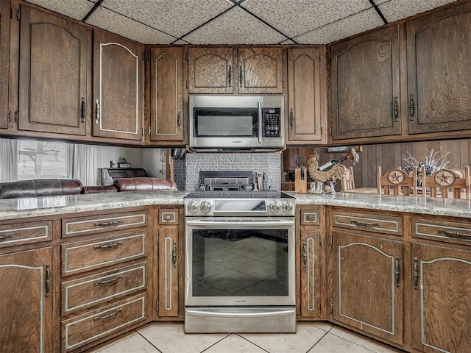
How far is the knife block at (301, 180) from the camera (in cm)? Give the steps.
Opposite edges: (300, 167), (300, 193)
Actual size ≈ 22.5 cm
Size in the image = 193 − 167 = 26 px
Focal length ≈ 270 px
Distance from the camera = focal length × actual size ÷ size in the image = 270 × 22.5 ÷ 26 = 233.7 cm
